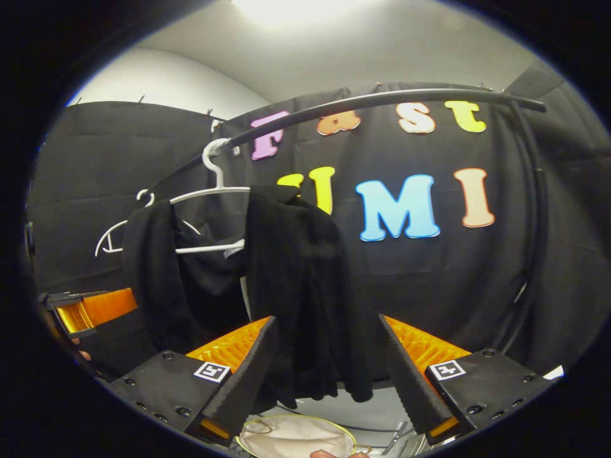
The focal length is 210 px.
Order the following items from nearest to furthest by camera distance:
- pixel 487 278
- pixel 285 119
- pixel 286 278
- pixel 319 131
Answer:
pixel 285 119 < pixel 286 278 < pixel 487 278 < pixel 319 131

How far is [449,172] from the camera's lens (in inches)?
27.14

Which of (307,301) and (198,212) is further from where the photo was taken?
(198,212)

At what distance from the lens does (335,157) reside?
2.991ft

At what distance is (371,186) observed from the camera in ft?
2.72

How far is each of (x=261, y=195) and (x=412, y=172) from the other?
2.405 feet

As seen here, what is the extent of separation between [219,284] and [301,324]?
16.5 cm

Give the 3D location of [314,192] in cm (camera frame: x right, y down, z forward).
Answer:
(4.1, -19.4, 93.5)

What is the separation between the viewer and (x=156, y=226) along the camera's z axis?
26.4 cm

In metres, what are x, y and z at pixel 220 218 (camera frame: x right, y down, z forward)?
(-0.482, -0.068, 1.077)

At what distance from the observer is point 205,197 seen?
1081 mm

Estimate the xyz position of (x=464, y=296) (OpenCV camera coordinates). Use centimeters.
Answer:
(69.4, 33.7, 64.4)

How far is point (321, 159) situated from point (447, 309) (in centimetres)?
99.9

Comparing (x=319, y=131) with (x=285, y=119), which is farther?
(x=319, y=131)

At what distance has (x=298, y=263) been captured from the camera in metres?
0.30

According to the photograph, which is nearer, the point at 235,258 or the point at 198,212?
the point at 235,258

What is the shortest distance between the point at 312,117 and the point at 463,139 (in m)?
0.93

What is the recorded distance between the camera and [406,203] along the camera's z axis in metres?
0.76

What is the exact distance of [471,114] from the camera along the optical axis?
2.095 feet

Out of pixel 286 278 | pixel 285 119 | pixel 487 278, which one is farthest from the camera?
pixel 487 278

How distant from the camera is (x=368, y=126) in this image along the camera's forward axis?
85.4 centimetres

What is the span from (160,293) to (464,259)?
3.200 ft

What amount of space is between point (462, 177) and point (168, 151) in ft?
5.21
